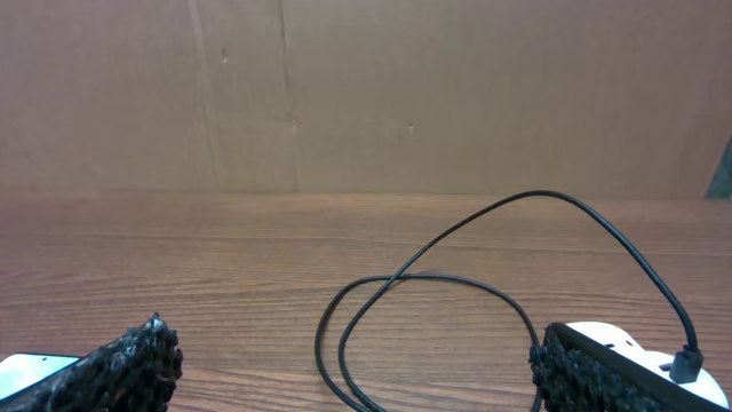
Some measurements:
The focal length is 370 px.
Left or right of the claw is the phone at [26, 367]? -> left
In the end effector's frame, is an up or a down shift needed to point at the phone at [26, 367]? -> down
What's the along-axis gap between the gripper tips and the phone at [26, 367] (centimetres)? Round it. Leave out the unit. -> 15
